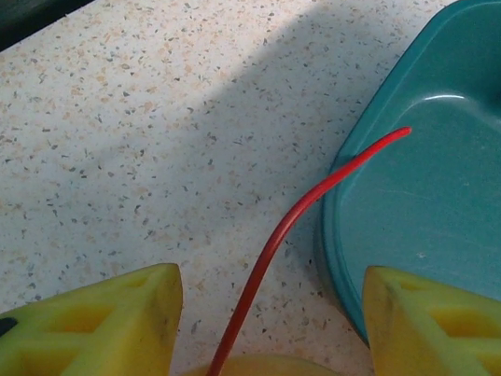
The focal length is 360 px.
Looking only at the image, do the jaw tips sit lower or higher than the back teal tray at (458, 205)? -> Lower.
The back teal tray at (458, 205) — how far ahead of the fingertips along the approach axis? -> About 87 millimeters.
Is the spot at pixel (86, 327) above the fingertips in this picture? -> No.
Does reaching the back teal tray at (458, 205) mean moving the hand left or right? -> Right.
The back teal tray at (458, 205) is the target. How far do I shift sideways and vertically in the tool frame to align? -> Right by 96 millimeters, down by 36 millimeters.
